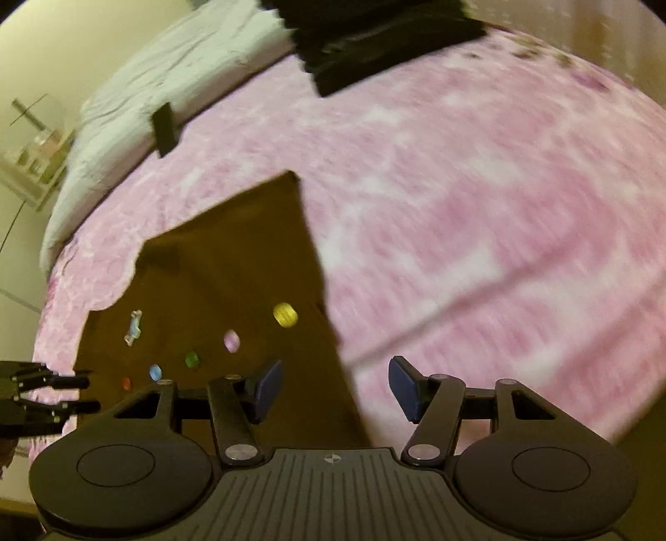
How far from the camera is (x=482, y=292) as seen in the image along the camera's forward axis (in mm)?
228

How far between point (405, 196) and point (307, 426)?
0.229m

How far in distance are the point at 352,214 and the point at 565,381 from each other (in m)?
0.250

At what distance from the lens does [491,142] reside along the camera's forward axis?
27.1cm

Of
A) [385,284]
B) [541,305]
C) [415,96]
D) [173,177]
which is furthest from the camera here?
[173,177]

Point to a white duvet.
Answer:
(137, 99)

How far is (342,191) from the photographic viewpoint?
13.16 inches

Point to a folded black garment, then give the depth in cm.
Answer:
(374, 37), 43.8 cm

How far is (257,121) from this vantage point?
0.515 meters

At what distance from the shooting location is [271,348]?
0.288 meters

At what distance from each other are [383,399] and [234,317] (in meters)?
0.180

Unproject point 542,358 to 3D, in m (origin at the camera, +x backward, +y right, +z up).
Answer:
(-0.188, 0.155, -0.052)

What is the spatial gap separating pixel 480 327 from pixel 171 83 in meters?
0.990

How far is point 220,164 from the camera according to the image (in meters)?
0.492

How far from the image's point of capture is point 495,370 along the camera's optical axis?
20.1 cm

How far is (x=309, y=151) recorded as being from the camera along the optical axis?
40.0 cm

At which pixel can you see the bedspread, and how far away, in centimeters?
(478, 207), 24.6 centimeters

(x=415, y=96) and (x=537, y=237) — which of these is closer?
(x=537, y=237)

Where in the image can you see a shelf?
(37,162)

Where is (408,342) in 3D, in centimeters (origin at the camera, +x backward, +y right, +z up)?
(-24.1, 6.0, -4.3)

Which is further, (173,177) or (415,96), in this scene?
(173,177)
